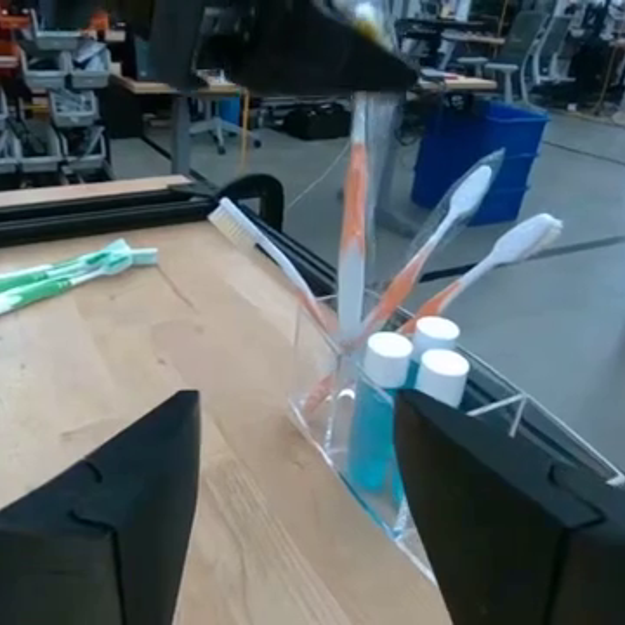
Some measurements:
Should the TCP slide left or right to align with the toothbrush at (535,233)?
I'd say right.

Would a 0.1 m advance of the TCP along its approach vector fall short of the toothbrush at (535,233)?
yep

